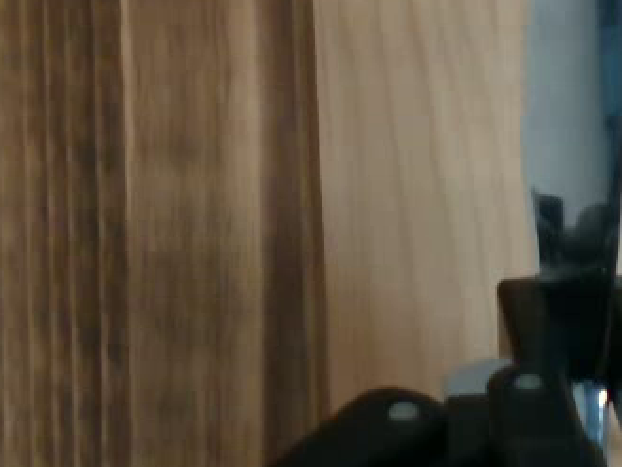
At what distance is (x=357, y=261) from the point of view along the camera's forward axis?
0.395m

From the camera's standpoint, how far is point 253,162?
0.297 m

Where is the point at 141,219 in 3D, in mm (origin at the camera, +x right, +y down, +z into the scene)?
(-44, -4, 304)

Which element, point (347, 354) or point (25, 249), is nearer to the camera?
point (25, 249)

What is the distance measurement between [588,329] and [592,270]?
10 mm

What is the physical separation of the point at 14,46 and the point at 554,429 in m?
0.226

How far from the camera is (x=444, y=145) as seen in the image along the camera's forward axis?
389 mm

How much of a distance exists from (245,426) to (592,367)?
0.431 ft

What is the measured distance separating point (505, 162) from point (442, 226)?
3.0 centimetres

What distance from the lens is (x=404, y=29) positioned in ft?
1.302

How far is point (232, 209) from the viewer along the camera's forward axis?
0.298m

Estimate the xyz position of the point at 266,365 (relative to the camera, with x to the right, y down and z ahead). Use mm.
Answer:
(-11, 34, 297)

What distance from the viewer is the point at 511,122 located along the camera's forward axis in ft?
1.259

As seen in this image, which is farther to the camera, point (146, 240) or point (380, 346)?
point (380, 346)

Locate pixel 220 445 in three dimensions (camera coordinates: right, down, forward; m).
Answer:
(-0.023, 0.054, 0.298)

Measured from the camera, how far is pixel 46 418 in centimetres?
30.8

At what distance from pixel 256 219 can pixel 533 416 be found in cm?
16.6

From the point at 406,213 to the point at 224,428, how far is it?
0.400ft

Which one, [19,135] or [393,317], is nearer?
[19,135]

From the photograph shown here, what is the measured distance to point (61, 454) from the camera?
307mm

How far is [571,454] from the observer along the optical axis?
0.121 metres
